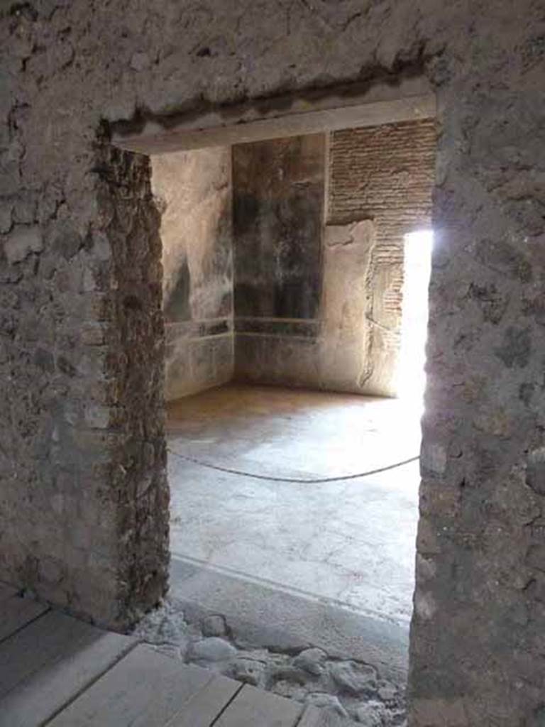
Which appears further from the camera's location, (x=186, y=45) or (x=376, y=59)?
(x=186, y=45)

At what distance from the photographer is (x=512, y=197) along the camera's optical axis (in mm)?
1188

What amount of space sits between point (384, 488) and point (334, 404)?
8.54ft

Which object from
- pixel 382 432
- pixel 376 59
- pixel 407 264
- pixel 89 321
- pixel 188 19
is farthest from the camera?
pixel 407 264

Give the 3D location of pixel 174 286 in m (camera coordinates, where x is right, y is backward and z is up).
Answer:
(-1.14, -6.16, 0.90)

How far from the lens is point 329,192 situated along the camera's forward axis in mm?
6555

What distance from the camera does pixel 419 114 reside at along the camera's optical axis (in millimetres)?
1497

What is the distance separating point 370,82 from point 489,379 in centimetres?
80

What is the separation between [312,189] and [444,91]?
5.60 m

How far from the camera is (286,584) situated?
2361 mm

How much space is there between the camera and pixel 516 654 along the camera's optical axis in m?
1.31

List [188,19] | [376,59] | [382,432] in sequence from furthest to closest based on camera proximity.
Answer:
1. [382,432]
2. [188,19]
3. [376,59]

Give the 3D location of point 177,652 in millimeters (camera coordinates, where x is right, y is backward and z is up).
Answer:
(-340, -1884, -1030)

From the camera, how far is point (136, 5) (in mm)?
1588

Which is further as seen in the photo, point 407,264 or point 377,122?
point 407,264

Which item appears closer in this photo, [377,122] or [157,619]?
[377,122]

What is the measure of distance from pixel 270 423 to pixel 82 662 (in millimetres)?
3497

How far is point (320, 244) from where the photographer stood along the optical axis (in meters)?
6.62

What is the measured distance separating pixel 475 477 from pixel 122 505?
1.25m

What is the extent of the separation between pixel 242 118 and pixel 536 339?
3.30ft

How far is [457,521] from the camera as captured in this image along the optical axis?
4.42ft

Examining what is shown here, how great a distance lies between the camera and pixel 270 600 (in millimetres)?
2232

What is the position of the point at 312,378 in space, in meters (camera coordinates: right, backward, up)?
(0.52, -6.90, -0.19)
